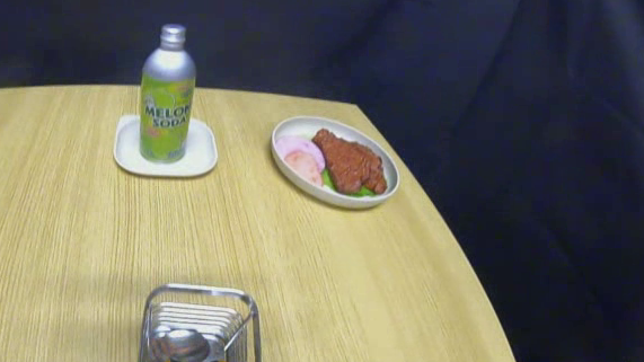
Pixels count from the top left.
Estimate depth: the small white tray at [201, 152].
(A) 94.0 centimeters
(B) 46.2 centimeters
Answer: (B) 46.2 centimeters
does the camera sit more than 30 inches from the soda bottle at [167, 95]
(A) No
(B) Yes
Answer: (A) No
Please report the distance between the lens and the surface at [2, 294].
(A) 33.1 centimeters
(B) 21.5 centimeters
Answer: (B) 21.5 centimeters
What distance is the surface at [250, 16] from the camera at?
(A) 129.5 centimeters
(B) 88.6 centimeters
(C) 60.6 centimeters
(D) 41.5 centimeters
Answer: (C) 60.6 centimeters
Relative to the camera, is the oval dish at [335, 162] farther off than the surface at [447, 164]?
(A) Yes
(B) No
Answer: (B) No
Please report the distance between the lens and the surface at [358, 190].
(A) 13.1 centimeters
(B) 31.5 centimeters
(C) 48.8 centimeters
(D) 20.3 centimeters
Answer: (C) 48.8 centimeters
